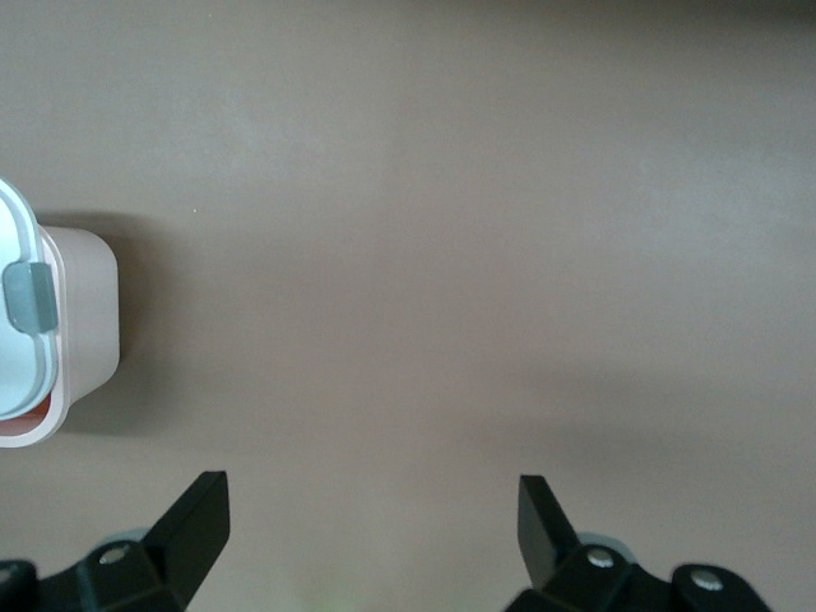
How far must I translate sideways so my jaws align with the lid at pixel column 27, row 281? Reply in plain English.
I need to move sideways to line up with the lid at pixel column 27, row 281, and the move is 12.8 inches left.

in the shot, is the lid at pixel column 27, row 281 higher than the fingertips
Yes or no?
Yes.

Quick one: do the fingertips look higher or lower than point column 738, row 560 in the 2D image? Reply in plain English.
The fingertips are higher in the 2D image.

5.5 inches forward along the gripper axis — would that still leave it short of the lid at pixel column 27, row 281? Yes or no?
yes

